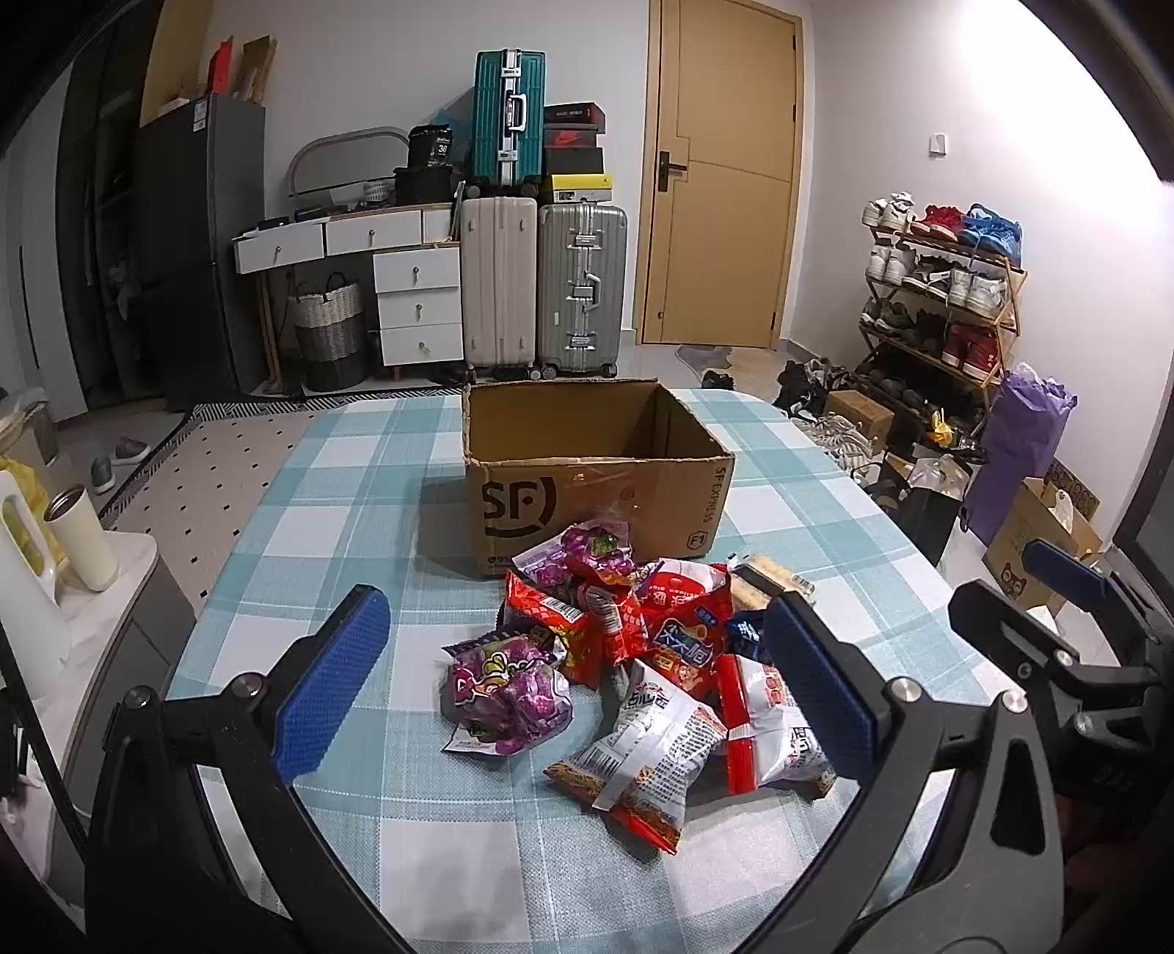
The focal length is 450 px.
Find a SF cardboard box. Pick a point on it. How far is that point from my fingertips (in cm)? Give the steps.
Where the fingertips would meet: at (574, 578), depth ≈ 13.1 cm
SF cardboard box: at (625, 475), depth ≈ 31.6 cm
Ahead = object depth - fingertip depth = 31.6 - 13.1 = 18.5 cm
Right of the fingertips ≈ 3.6 cm
Down from the fingertips ≈ -2.5 cm
Straight-line distance = √(ahead² + right² + down²) = √(18.5² + 3.6² + (-2.5)²) = 19.0 cm
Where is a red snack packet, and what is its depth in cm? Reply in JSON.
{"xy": [527, 607], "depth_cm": 25.1}
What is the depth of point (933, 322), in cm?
124.0
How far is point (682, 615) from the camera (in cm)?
26.1
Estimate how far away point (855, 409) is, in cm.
140.8
